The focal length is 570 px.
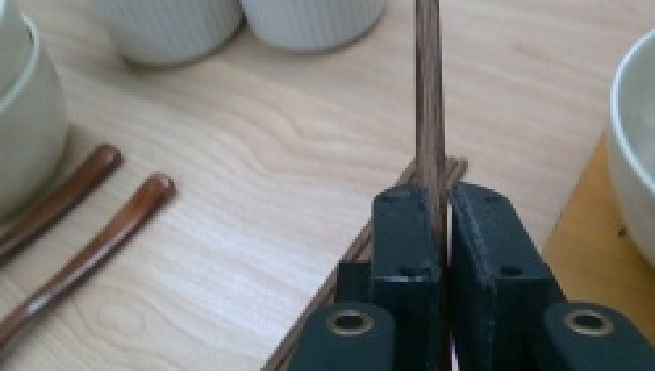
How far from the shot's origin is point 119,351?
0.24m

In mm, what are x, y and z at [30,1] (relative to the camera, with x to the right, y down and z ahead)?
(-211, -132, 434)

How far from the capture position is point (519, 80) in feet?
0.96

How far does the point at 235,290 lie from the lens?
24.8cm

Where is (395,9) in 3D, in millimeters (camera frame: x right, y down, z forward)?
(43, -108, 350)

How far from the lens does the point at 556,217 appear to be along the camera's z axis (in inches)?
9.38

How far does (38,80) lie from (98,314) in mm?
109

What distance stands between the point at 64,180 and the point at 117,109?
0.170 ft

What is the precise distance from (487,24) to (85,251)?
0.796 ft

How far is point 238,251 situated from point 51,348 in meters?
0.09

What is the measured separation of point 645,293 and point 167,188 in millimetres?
217

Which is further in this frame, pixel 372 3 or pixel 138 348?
pixel 372 3

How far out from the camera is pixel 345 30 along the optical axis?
12.75 inches

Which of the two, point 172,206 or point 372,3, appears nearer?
point 172,206

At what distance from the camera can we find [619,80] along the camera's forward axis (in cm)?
18.7

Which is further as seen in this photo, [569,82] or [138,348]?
[569,82]

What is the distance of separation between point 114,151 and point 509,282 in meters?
0.27

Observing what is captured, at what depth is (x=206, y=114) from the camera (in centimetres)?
32.2

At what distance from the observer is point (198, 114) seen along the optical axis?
32.4 cm

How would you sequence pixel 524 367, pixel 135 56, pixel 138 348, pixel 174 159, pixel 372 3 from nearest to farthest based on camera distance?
pixel 524 367, pixel 138 348, pixel 174 159, pixel 372 3, pixel 135 56

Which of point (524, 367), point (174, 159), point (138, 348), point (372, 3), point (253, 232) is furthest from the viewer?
point (372, 3)

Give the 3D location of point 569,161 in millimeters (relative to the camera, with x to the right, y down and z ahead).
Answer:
(112, -11, 255)

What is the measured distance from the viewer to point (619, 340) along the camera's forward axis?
0.06 m
